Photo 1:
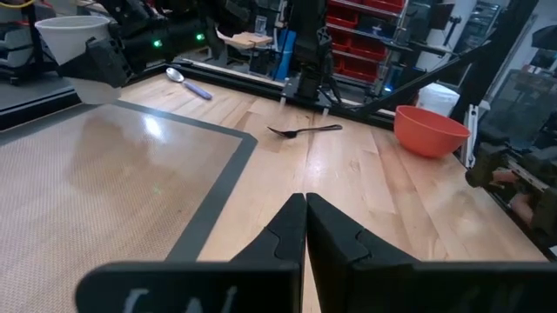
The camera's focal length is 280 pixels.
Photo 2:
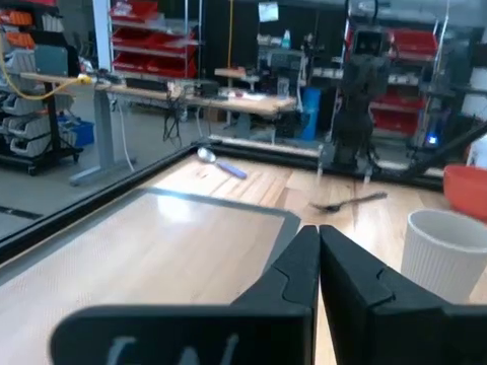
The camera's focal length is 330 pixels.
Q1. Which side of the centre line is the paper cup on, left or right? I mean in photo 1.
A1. left

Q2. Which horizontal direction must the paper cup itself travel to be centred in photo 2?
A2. left

